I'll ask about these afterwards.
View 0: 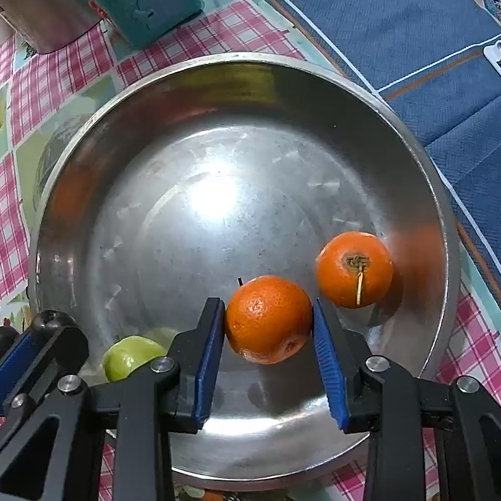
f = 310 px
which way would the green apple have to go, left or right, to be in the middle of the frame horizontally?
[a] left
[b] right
b
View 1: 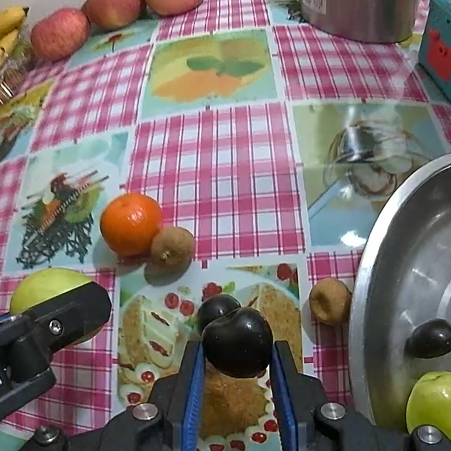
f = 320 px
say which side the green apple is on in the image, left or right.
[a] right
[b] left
a
